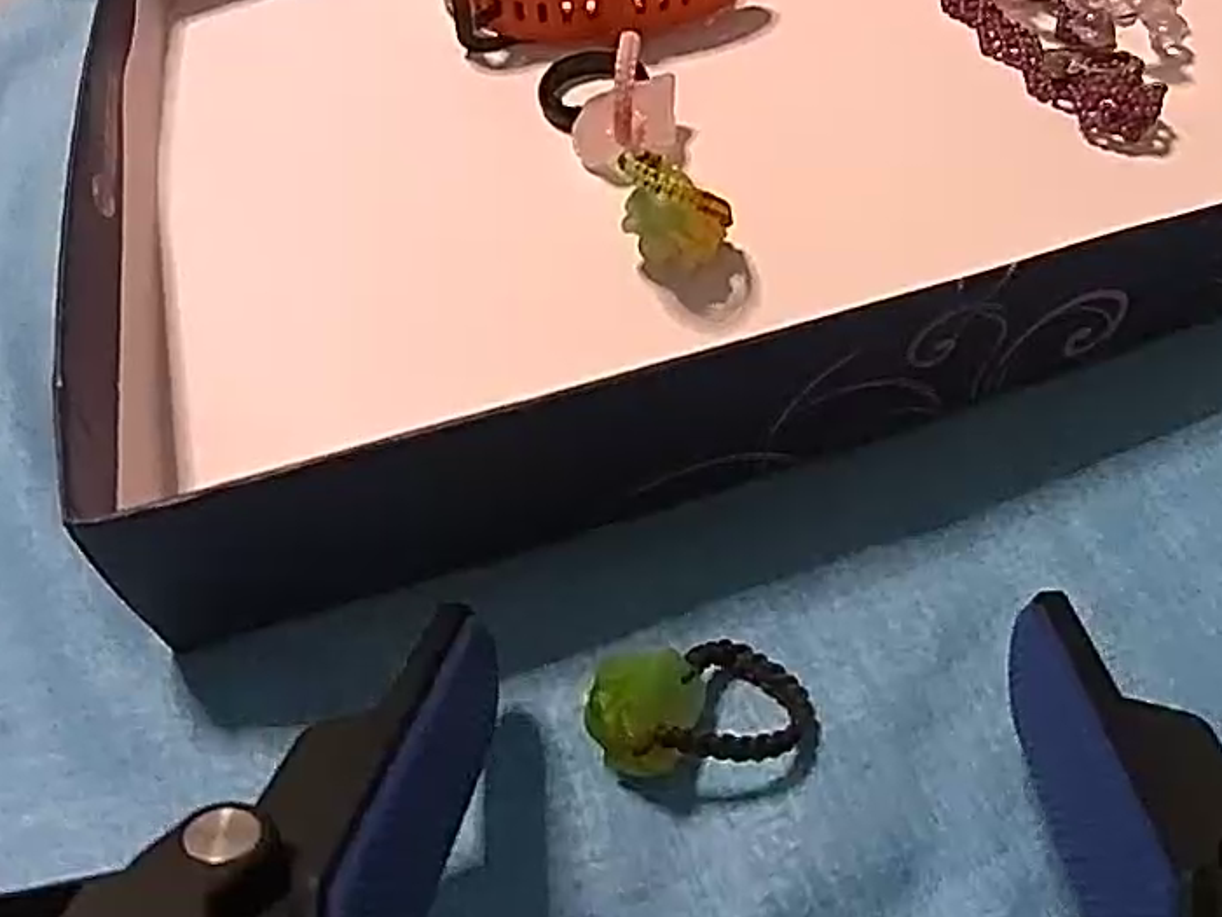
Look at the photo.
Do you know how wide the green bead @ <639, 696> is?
1.4 centimeters.
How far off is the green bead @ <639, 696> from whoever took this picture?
12.0 centimeters.
